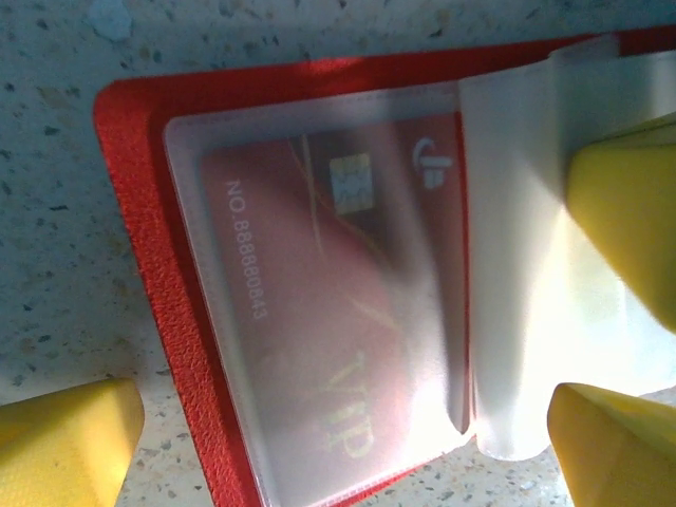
(1) So how far is the point at (x=245, y=428) from the red credit card at (x=317, y=317)?
Solution: 31 mm
(2) Estimate the distance between the camera and the red credit card at (x=317, y=317).
Solution: 89 mm
(3) Compute the depth of the point at (x=245, y=428) in camera coordinates.
Solution: 93 mm
(4) Looking at this photo, would you say the point at (x=565, y=345) is nearer to the camera than the point at (x=153, y=168)?
Solution: no
(5) For this image, determine the depth of the point at (x=231, y=303).
Solution: 84 mm
(6) What depth would a depth sensor at the camera report for the point at (x=446, y=136)?
Solution: 86 mm
